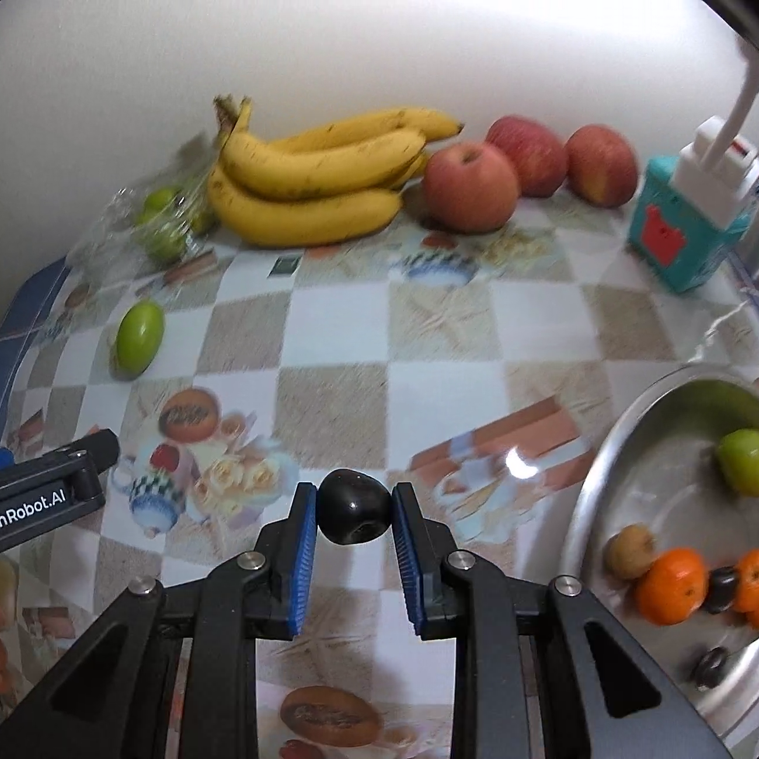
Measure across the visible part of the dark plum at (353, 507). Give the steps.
Physical size ≈ 2.6 cm
Endpoints: (353, 470), (353, 544)
Size in the image = 544 - 470 = 74 px
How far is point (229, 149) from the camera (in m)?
0.230
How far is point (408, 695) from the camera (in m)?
0.130
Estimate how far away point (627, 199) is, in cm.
21.0
